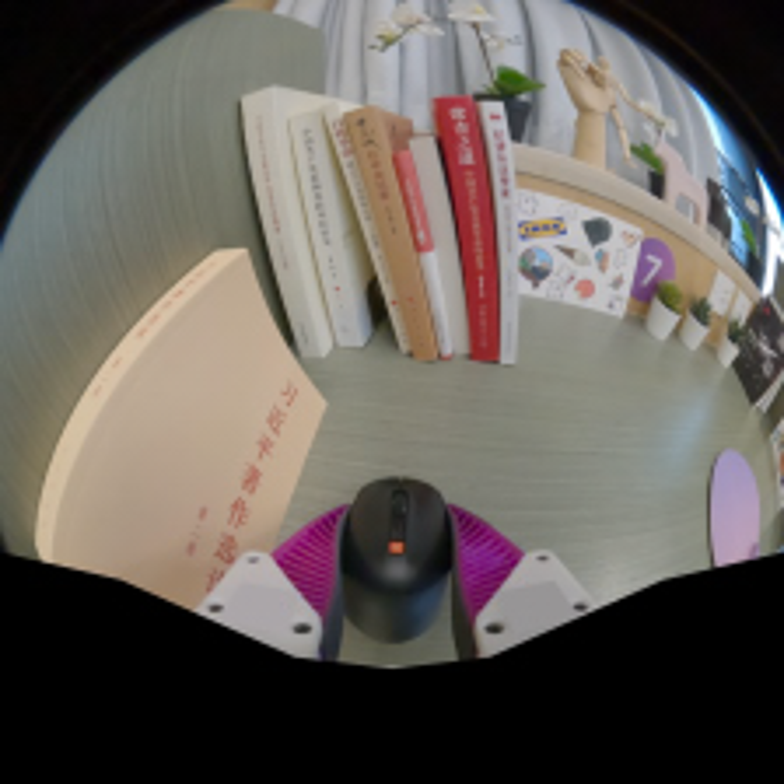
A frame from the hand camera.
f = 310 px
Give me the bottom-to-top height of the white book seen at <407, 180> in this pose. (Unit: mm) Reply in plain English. It's 185 millimetres tall.
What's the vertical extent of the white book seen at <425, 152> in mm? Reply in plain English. Its top is 198 millimetres up.
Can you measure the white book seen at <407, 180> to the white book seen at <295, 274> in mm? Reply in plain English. It's about 119 millimetres.
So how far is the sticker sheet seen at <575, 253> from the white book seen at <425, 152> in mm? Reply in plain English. It's about 286 millimetres.
